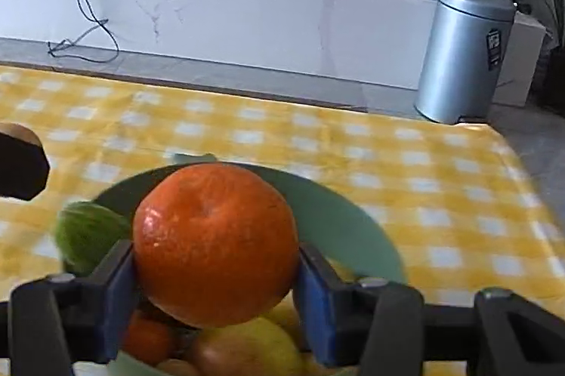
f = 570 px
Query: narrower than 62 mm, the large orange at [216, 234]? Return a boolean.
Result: True
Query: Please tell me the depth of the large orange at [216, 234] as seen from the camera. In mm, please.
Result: 129
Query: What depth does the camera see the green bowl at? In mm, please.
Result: 376
